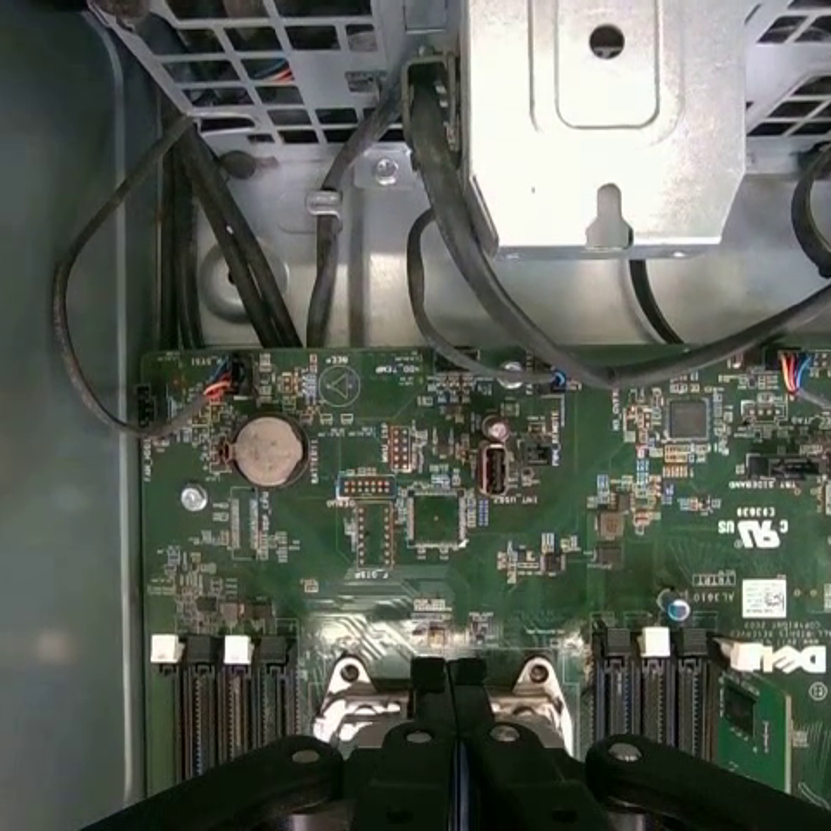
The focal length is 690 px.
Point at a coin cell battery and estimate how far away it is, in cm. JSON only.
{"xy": [270, 449], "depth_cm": 19.8}
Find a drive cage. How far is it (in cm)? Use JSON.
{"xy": [605, 122], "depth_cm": 11.9}
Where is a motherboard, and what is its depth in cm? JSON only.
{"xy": [431, 520], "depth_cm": 20.3}
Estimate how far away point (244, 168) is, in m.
0.217
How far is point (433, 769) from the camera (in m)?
0.099
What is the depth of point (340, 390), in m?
0.203
